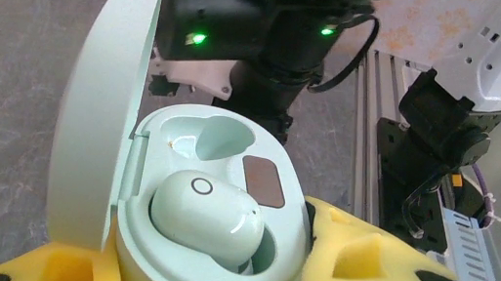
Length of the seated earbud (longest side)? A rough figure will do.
About 0.02 meters.
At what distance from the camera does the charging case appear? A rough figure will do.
About 0.06 meters.
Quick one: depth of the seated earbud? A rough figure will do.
About 0.07 meters.
